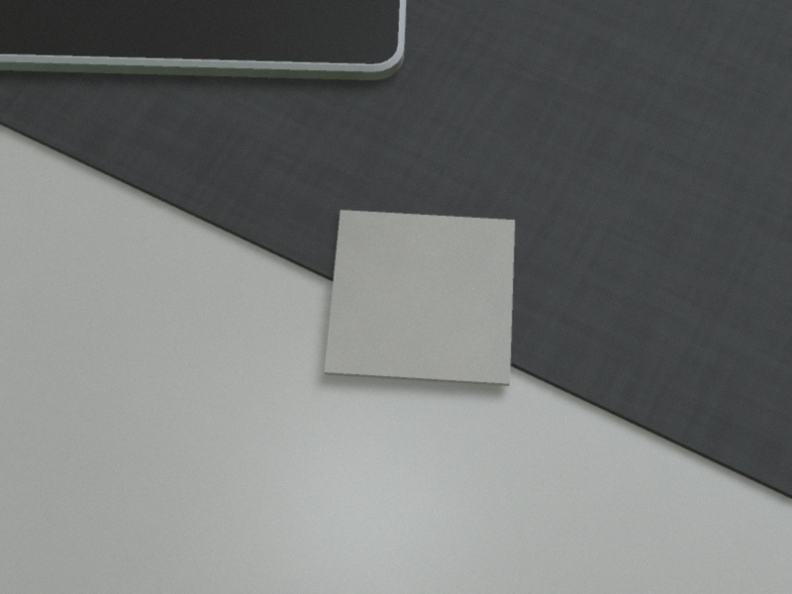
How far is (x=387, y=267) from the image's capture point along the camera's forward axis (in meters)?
0.391

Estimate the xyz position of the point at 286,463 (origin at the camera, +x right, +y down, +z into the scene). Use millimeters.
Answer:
(-33, 50, 369)

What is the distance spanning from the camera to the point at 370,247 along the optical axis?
39.4 cm

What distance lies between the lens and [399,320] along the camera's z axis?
383 millimetres

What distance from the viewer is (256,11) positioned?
42.6cm

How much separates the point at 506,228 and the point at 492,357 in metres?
0.045

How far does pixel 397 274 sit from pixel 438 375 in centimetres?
3.6

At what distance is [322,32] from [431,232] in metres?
0.083

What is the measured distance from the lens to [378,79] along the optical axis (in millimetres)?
422

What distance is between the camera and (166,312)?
0.390 m

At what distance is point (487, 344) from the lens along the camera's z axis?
38.0 centimetres

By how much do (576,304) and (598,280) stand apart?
0.011 meters

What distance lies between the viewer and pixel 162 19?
42.5 centimetres

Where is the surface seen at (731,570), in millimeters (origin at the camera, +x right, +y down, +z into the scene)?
(97, 79, 355)

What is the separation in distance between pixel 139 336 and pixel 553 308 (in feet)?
0.429

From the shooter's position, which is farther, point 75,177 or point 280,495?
point 75,177

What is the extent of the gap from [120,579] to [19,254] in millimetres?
113

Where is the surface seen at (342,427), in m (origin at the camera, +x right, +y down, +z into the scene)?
(-0.016, 0.040, 0.374)

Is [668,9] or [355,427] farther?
[668,9]

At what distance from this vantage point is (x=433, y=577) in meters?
0.355
